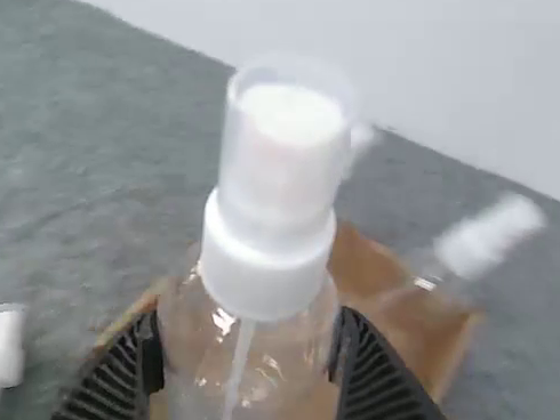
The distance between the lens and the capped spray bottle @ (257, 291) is 8.4 cm.
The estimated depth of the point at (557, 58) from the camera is 38.6 cm.
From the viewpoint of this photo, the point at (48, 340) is 28.7 cm away.
